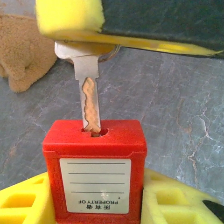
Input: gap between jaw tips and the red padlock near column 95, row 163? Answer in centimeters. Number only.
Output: 2.8
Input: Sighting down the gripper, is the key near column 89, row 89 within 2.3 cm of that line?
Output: no
